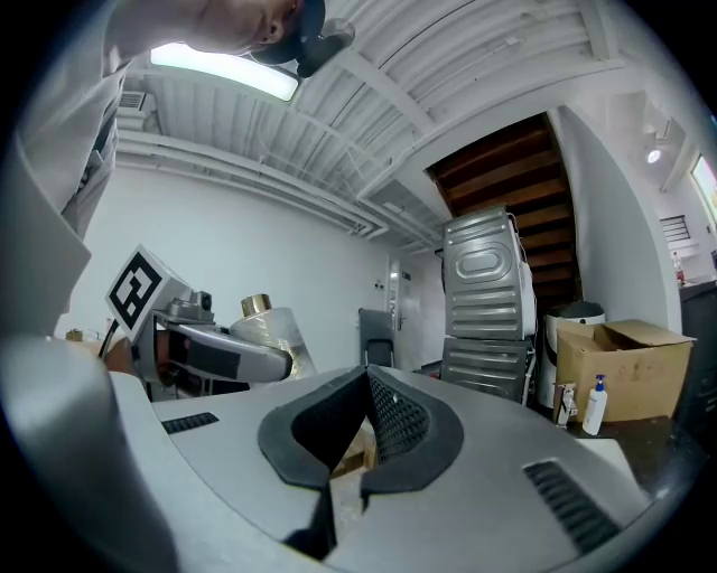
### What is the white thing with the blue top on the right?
A pump bottle

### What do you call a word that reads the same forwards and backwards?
A word that reads the same both ways is called a palindrome.

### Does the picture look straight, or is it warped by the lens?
It is strongly warped by a fisheye lens, with dark corners around the view.

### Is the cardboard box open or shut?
The cardboard box is open, with its flaps spread out.

### Which is farther from the spot the photo was taken from, the bottle seen at (269,323) or pixel (322,334)?
pixel (322,334)

